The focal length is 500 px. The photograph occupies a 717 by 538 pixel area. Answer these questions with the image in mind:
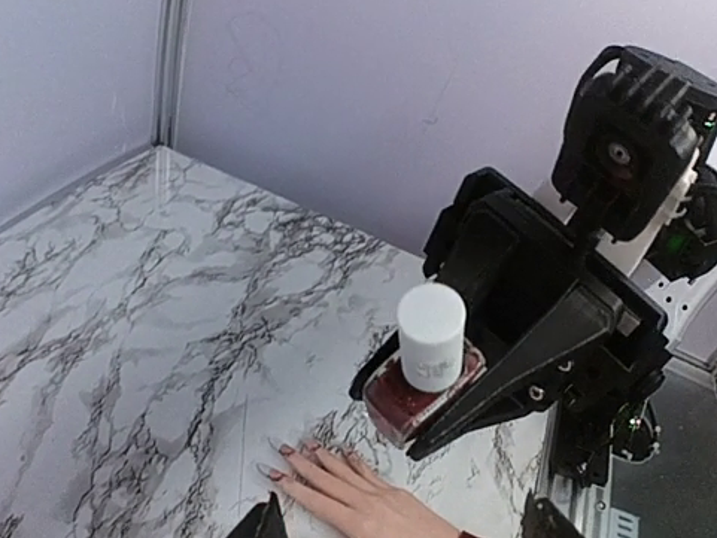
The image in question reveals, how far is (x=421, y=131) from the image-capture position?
674 mm

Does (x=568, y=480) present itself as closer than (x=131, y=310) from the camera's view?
Yes

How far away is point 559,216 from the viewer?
7.45 inches

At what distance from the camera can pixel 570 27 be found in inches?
20.53

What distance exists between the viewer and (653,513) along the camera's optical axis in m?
0.438

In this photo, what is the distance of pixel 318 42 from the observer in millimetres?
662

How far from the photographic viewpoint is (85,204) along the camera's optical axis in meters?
0.633

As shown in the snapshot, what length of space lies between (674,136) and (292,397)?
429 mm

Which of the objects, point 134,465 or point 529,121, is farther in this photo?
point 529,121

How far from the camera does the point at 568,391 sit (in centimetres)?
19.7

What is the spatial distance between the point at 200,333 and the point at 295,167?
359 mm

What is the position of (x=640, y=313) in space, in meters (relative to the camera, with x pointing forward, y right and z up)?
(0.173, 0.108, -0.018)

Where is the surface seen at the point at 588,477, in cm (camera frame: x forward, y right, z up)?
(45.8, 23.7, -22.0)

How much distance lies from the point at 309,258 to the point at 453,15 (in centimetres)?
36.4

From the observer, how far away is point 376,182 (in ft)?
2.433

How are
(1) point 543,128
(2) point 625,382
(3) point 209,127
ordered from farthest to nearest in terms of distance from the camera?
(3) point 209,127 → (1) point 543,128 → (2) point 625,382

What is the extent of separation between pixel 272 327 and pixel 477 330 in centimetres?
39.1

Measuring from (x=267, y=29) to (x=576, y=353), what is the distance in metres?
0.680

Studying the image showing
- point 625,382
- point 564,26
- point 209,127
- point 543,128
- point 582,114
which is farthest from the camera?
point 209,127

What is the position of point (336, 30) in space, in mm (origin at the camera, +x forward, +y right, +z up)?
(644, -35, 329)

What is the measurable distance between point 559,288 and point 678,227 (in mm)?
136

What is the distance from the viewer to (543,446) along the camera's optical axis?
1.605ft

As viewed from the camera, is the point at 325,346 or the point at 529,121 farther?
the point at 529,121
